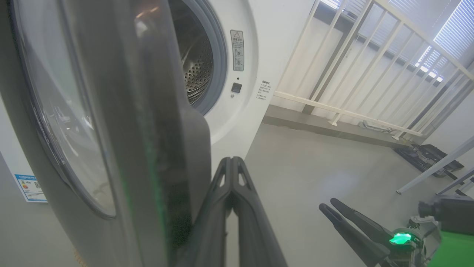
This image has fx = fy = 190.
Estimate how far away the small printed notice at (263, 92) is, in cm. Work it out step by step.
Physical size ≈ 4.4 cm
Edges: (261, 99), (267, 81)
Size in the image = √((267 − 261)² + (99 − 81)²) = 19 px
Depth = focal length × physical size / size in the image = 190 × 4.4 / 19 = 44.0 cm
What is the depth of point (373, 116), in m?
1.598
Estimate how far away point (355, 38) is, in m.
1.168
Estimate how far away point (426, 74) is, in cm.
144.5
